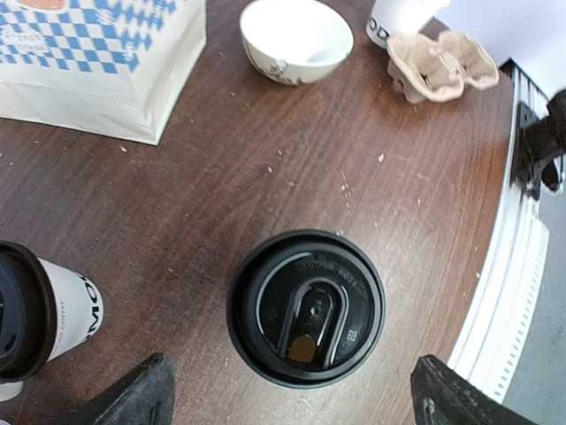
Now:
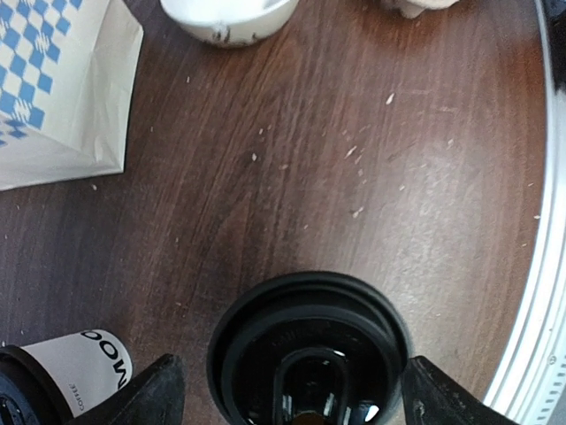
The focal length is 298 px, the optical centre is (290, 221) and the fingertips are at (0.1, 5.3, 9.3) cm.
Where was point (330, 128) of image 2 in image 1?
[332, 166]
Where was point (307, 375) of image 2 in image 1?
[313, 302]
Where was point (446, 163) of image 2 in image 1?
[412, 215]
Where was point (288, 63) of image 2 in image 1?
[313, 109]
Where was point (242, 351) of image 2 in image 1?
[273, 270]
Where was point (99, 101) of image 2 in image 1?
[163, 78]
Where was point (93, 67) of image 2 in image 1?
[172, 50]
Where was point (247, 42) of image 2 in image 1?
[292, 81]
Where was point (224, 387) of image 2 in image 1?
[249, 301]
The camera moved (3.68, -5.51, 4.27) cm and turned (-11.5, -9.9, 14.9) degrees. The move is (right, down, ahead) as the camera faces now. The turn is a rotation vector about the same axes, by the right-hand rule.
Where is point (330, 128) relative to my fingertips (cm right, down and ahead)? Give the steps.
In image 1: (332, 166)
Lens distortion: small
With the camera's turn undone = (332, 166) rotated by (11.5, 9.9, -14.9) degrees = (365, 81)
Disparity in y = 81 − 128 = -47 px
Pixels from centre = 81 − 221 = -140 px
Depth = (focal length × move down − pixels from centre × move ahead) ÷ disparity = (298 × (-5.51) − (-140) × 4.27) ÷ (-47) = (-1641.98 − (-597.8)) ÷ (-47) = -1044.18 ÷ (-47) = 22.2 cm
Right of the camera ≈ 3.0 cm
Down from the camera ≈ -7.1 cm
From the fingertips = (right, down, depth) − fingertips = (3.0, -7.1, 22.2) − (0.1, 5.3, 9.3) = (2.9, -12.4, 12.9) cm
Would closing now pinch that exact spot? no
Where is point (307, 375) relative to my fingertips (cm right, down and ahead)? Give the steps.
In image 1: (313, 302)
Lens distortion: too large to triangulate
Depth by eye ≈ 10.2 cm
Right of the camera ≈ 0.6 cm
Down from the camera ≈ 5.8 cm
From the fingertips = (right, down, depth) − fingertips = (0.6, 5.8, 10.2) − (0.1, 5.3, 9.3) = (0.5, 0.5, 0.9) cm
Would closing now pinch that exact spot? maybe
